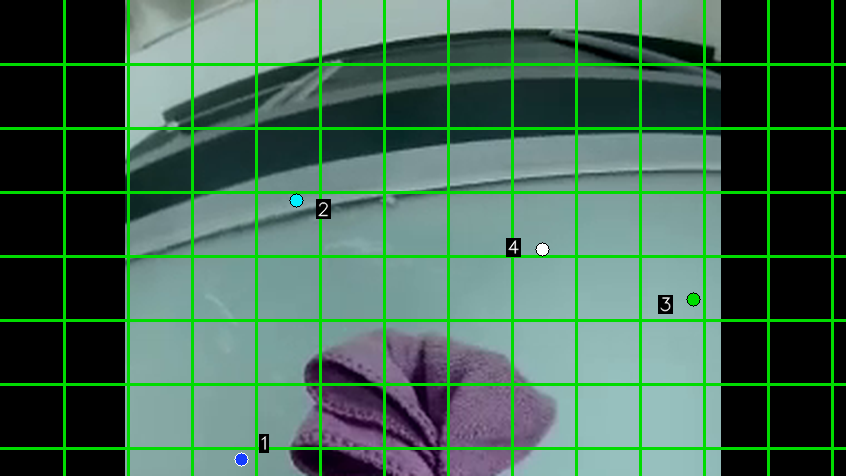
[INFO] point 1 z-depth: 16.8 cm.
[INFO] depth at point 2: 41.0 cm.
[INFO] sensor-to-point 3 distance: 21.9 cm.
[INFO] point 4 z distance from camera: 29.2 cm.
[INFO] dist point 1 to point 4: 28.6 cm.
